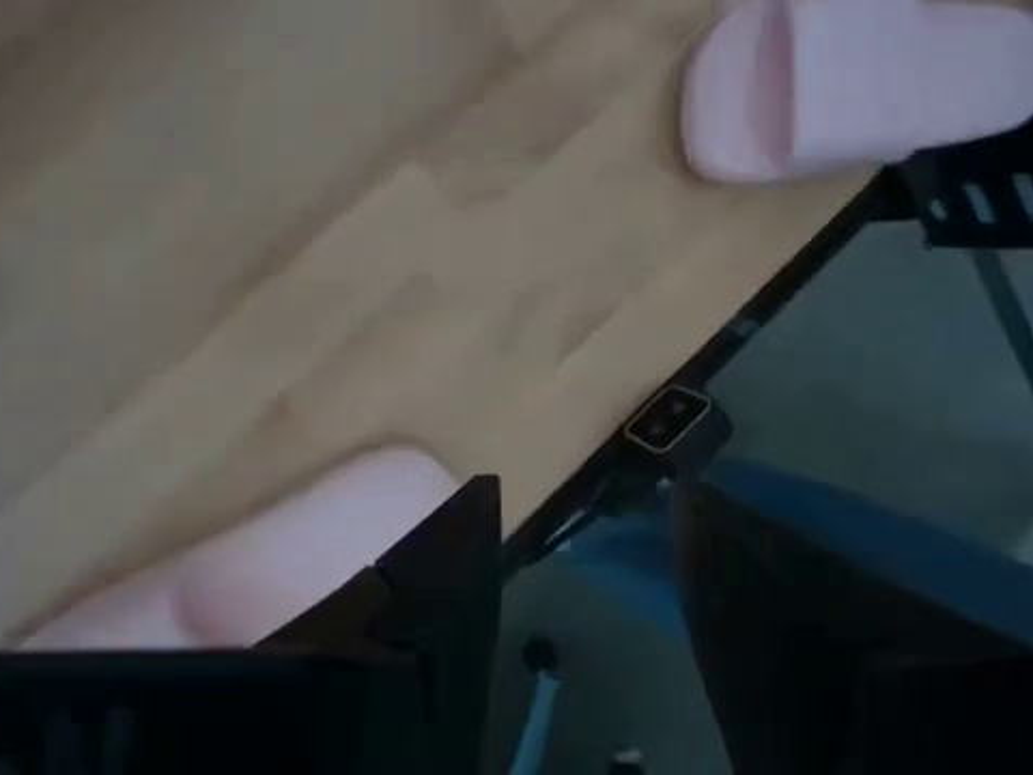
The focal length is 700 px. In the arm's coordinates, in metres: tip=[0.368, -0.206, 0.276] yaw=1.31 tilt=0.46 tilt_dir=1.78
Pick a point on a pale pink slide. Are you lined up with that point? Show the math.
Pale pink slide: pixel (220, 595)
Spot straight below the gripper: (329, 358)
Offset right in the picture ~ -0.060 m
Offset up in the picture ~ -0.109 m
Picture right, in the arm's axes = (cos(yaw), sin(yaw)) = (cos(1.31), sin(1.31)) = (0.258, 0.966)
Picture up, in the arm's axes = (-sin(yaw), cos(yaw)) = (-0.966, 0.258)
Move = offset right * picture right + offset up * picture up = -0.060 * (0.258, 0.966) + (-0.109) * (-0.966, 0.258) = (0.090, -0.086) m
New position = tip + move = (0.368, -0.206) + (0.090, -0.086) = (0.458, -0.292) m
Length of the move = sqrt(0.090**2 + (-0.086)**2) = 0.124 m
Lined up (within 0.02 m)? 0.124 >= 0.02, so no
